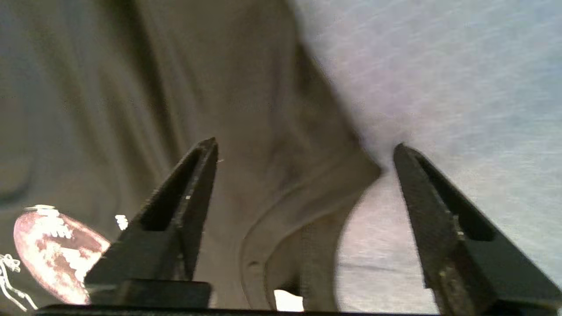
Question: Can you tell how far the spot at pixel <80, 106> is from the camera, in centimetres?
Answer: The depth is 13.7 cm.

Question: Can you tell how far the spot at pixel <209, 266> is from the camera, in centimetres?
Answer: The depth is 17.7 cm.

Question: Can you tell how far the spot at pixel <452, 193> is from the camera, in centimetres?
Answer: The depth is 9.1 cm.

